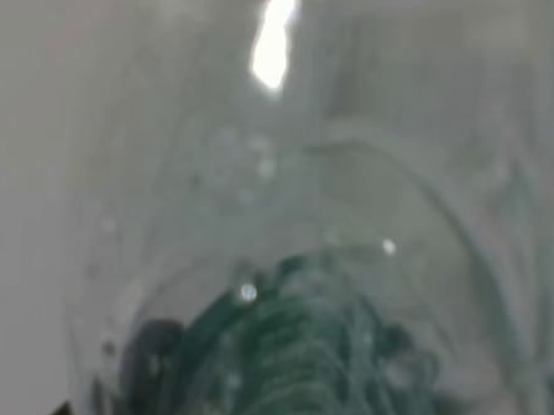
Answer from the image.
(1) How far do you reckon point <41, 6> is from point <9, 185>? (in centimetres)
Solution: 6.6
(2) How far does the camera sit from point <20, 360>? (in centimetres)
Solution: 28.2
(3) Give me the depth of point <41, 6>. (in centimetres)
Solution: 27.4
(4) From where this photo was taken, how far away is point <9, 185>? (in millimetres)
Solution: 277
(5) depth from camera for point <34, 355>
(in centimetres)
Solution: 28.3
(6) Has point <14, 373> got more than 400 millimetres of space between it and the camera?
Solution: no
